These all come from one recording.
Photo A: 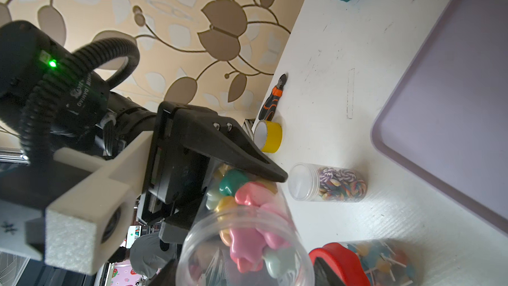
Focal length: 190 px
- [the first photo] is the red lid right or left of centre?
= right
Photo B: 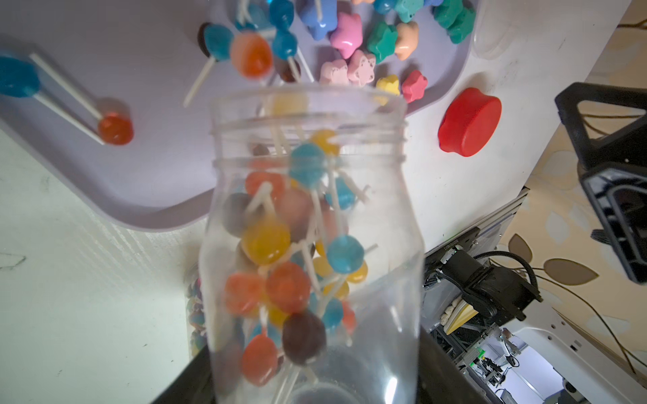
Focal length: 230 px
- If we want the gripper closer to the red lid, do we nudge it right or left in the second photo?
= right
